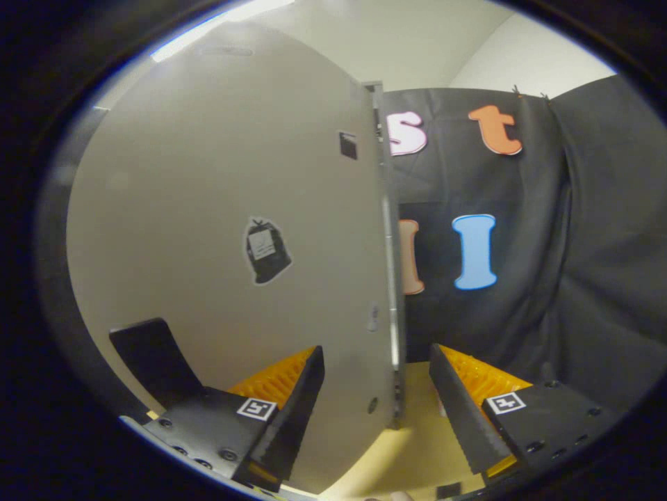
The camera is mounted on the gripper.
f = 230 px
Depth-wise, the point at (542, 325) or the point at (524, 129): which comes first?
The point at (524, 129).
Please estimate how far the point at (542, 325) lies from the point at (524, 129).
0.884 m.
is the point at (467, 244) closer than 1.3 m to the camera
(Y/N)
Y.
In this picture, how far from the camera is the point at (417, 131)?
0.660 m.
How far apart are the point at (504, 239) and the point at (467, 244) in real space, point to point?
0.137 m.
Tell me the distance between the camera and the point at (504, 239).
0.603 m.
